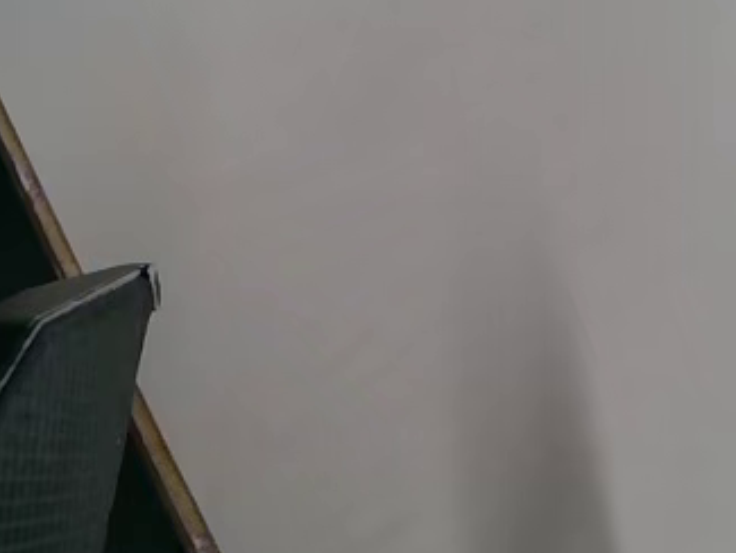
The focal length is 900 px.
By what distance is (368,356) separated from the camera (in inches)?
5.99

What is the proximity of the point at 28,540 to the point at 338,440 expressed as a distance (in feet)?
0.26

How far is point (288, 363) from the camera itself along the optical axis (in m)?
0.15

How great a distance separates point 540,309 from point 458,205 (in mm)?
26

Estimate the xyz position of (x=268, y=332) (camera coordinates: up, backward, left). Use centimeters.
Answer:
(-0.9, -15.3, 1.7)

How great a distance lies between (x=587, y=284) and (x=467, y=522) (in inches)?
1.97

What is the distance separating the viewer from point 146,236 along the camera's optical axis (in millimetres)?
159

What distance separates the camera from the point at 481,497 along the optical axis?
0.14m

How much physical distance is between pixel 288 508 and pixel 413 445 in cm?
2.2

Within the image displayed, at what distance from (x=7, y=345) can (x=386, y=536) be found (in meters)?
0.08

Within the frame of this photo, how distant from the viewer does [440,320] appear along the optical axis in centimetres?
15.7

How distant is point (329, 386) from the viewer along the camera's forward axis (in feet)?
0.49

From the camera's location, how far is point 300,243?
16.3 cm

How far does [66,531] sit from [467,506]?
0.254 feet

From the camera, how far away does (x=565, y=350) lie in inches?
6.13

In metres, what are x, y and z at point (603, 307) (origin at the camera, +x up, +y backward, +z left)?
(-0.005, -0.160, -0.042)

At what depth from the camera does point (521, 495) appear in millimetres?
142

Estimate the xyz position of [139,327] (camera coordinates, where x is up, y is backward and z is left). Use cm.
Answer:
(-0.5, -9.9, 2.5)
